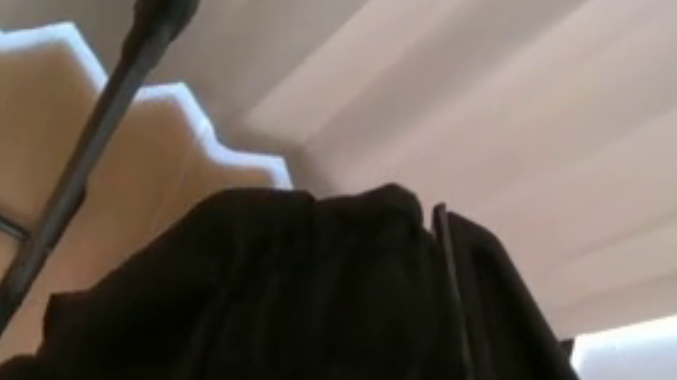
Pixel <120, 191> appears at a camera distance of 4.1 feet.
By my estimate, pixel <237, 91> is 4.2 feet from the camera.
The estimated depth of pixel <59, 140> from the camera is 4.0 feet.
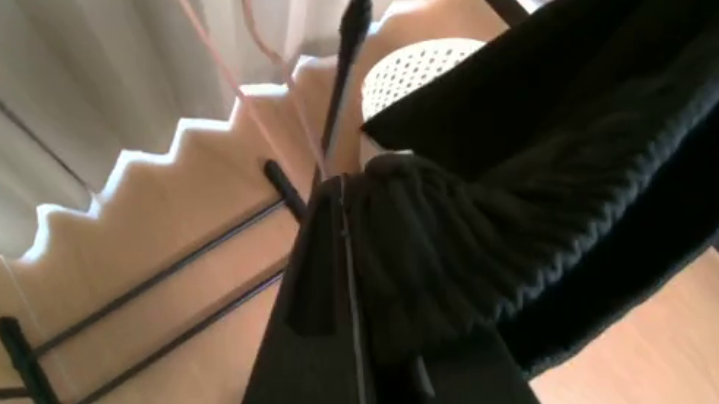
Pixel <229, 353> appears at a camera distance of 3.7 feet.
By my estimate, pixel <421, 10> is 5.0 feet from the camera.
The estimated depth of pixel <300, 9> from the camera is 3.6 feet.
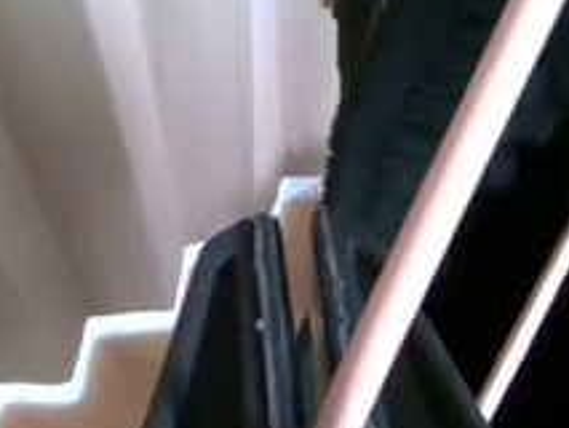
Pixel <102, 68> appears at a camera distance of 3.0 feet.
By my estimate, pixel <158, 314> is 4.4 feet from the camera.
The estimated depth of pixel <41, 62> from the camera is 2.9 feet.
